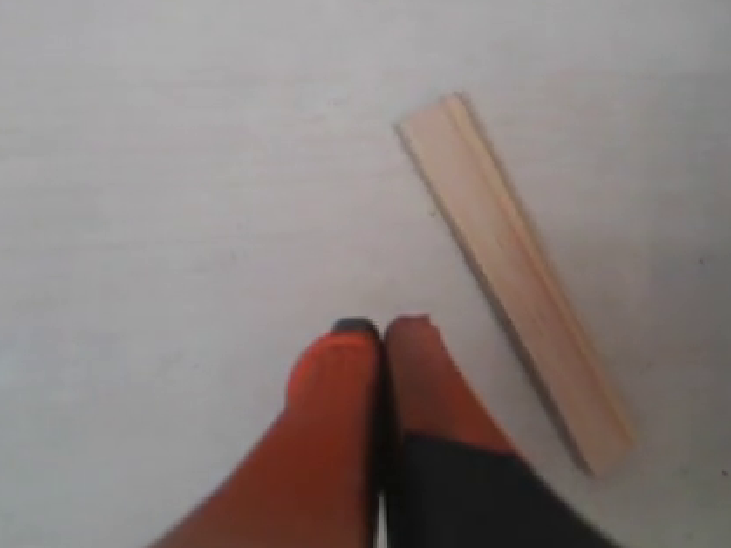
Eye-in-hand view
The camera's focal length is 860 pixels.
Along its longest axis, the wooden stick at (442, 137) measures 11 cm.
